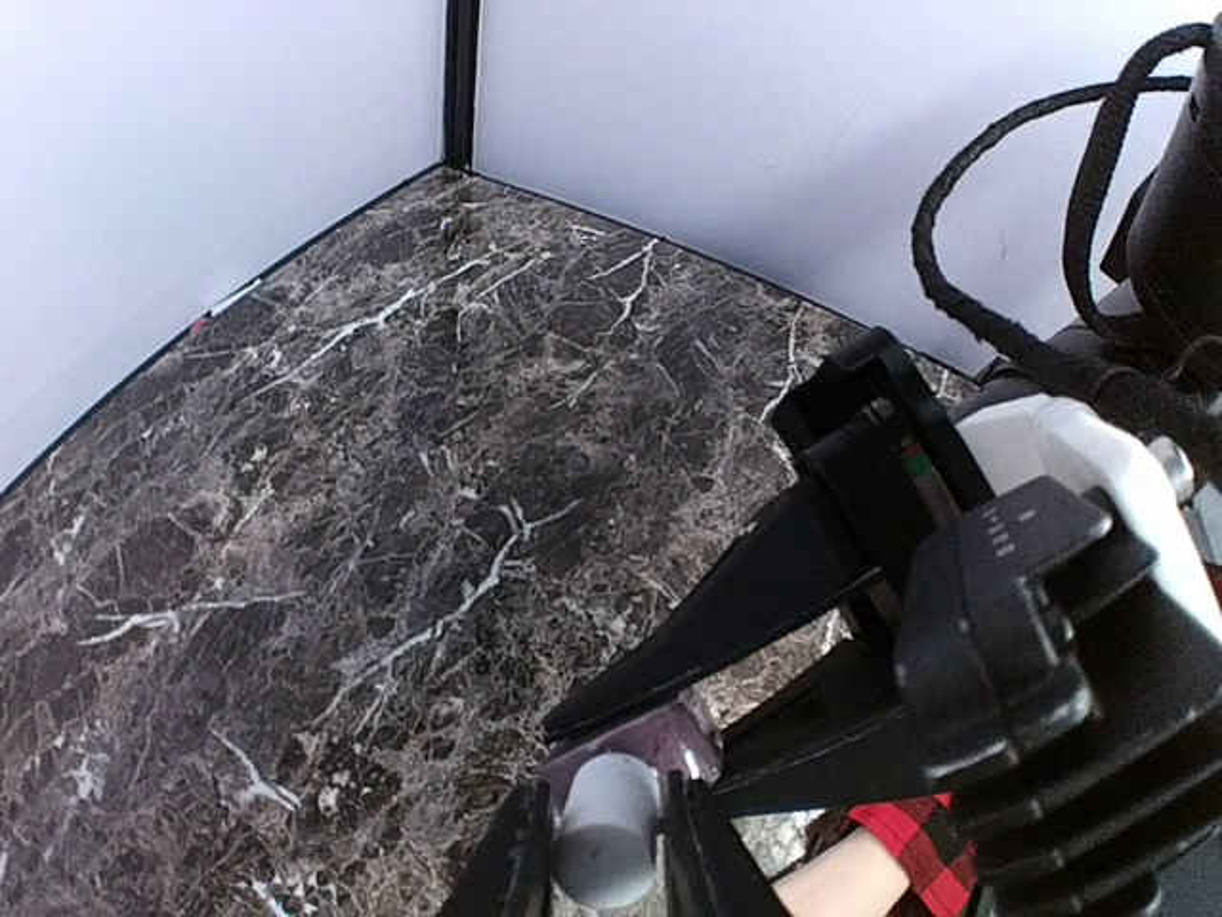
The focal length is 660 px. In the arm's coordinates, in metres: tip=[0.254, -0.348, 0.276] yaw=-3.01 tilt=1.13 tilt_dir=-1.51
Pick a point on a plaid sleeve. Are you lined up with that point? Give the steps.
Plaid sleeve: pixel (913, 830)
Spot straight below the gripper: (611, 809)
Gap right in the image ≈ 0.196 m
Gap up in the image ≈ 0.016 m (measured in the arm's xy plane; from this camera angle, the point appears below the landing spot)
Image right, in the arm's axes = (cos(yaw), sin(yaw)) = (cos(-3.01), sin(-3.01)) = (-0.991, -0.131)
Image up, in the arm's axes = (-sin(yaw), cos(yaw)) = (0.131, -0.991)
Move = gap right * image right + gap up * image up = 0.196 * (-0.991, -0.131) + 0.016 * (0.131, -0.991) = (-0.192, -0.042) m
New position = tip + move = (0.254, -0.348) + (-0.192, -0.042) = (0.062, -0.390) m
Length of the move = sqrt((-0.192)^2 + (-0.042)^2) = 0.197 m
Lined up (within 0.02 m)? 0.197 >= 0.02, so no
